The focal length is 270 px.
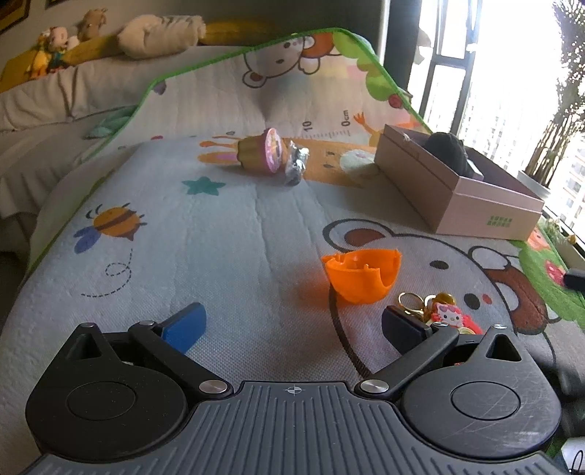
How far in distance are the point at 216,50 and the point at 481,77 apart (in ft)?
8.36

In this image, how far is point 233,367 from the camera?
4.96 inches

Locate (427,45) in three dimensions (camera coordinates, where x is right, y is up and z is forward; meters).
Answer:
(0.848, 1.238, 1.242)

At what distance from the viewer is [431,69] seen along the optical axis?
257.1cm

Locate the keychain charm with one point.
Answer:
(442, 316)

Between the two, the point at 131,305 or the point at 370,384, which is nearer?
the point at 370,384

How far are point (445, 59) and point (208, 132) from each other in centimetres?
311.7

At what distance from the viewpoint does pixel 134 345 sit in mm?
80

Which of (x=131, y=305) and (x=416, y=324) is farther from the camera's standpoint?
(x=131, y=305)

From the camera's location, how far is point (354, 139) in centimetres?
64.1

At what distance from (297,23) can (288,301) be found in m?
1.41

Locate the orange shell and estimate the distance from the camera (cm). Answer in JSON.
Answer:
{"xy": [360, 277], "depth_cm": 15.1}

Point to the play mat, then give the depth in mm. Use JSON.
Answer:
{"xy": [219, 233], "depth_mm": 211}

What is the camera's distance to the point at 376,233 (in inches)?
9.70

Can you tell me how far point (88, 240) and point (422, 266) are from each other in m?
0.28

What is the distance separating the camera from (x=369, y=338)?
0.15 meters

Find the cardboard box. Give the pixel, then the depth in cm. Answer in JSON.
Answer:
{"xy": [456, 186], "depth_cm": 22.5}

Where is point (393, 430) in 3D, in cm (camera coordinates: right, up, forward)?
(2.1, -3.9, 4.4)

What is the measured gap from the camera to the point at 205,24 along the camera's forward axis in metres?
0.86

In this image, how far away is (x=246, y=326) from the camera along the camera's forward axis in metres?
0.15

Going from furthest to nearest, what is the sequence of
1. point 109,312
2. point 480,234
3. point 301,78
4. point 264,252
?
1. point 301,78
2. point 480,234
3. point 264,252
4. point 109,312
